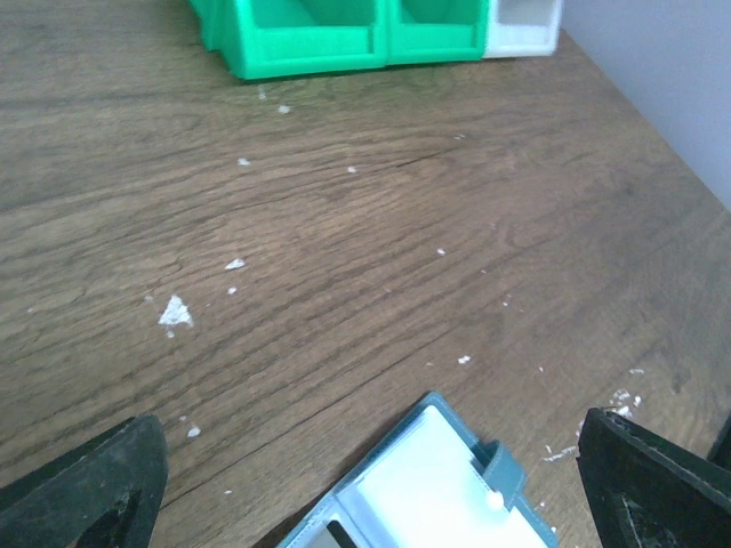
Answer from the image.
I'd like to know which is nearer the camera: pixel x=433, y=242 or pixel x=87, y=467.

pixel x=87, y=467

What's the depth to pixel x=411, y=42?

35.2 cm

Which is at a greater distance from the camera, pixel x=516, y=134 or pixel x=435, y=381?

pixel x=516, y=134

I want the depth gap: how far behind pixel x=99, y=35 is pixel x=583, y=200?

13.2 cm

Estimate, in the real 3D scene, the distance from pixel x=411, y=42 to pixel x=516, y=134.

14.1 cm

